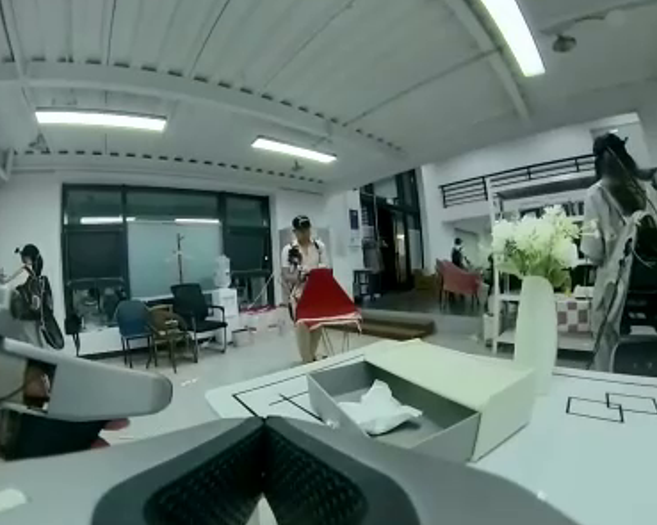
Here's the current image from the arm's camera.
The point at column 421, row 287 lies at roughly 580 centimeters from the camera.
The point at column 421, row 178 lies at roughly 572 centimeters from the camera.
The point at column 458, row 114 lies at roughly 315 centimeters from the camera.
